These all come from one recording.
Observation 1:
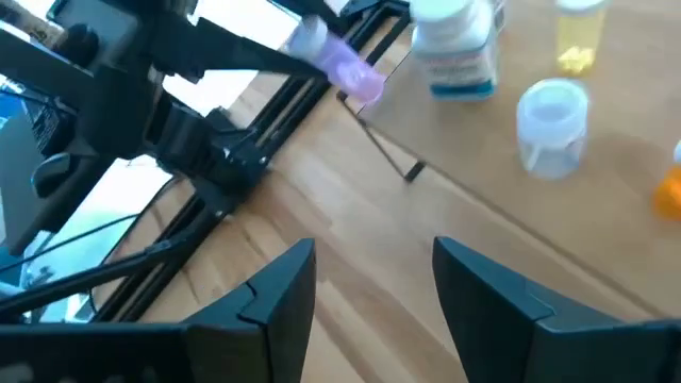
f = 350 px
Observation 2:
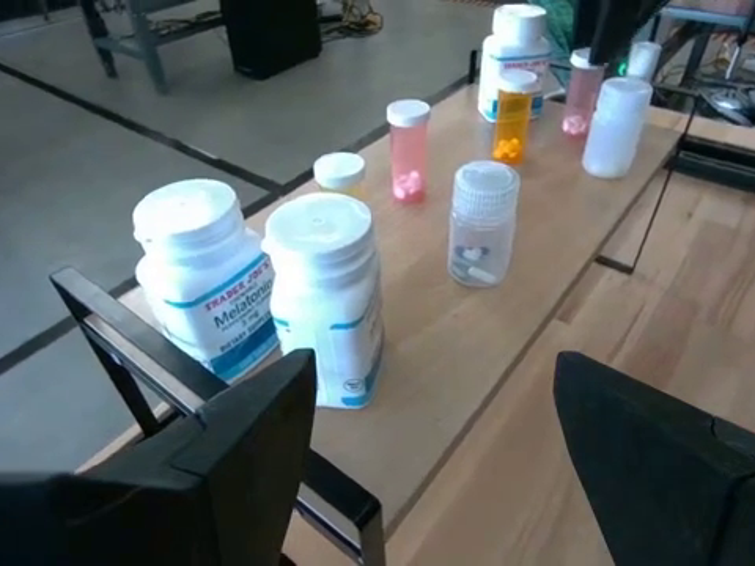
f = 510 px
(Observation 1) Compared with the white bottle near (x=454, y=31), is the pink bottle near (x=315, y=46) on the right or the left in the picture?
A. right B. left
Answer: B
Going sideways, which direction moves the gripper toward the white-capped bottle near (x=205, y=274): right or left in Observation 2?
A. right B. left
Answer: B
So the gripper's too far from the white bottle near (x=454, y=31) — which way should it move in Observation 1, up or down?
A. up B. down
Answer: A
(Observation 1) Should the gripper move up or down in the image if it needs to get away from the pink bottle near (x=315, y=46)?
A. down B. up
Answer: A
